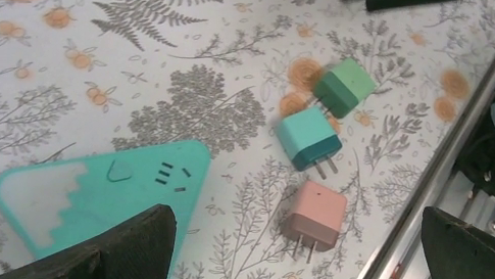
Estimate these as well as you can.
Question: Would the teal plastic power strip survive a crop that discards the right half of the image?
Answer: yes

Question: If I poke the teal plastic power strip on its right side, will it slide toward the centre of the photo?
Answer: no

